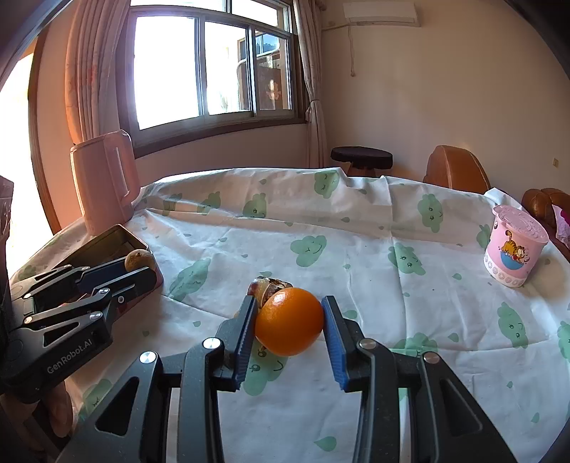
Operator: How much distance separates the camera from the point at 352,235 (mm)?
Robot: About 296 mm
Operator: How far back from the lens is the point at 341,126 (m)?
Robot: About 2.13 m
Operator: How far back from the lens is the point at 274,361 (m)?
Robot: About 0.15 m
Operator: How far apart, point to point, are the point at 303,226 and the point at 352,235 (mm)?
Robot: About 72 mm
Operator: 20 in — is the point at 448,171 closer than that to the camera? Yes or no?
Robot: No
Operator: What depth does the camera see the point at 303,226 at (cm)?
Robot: About 32 cm
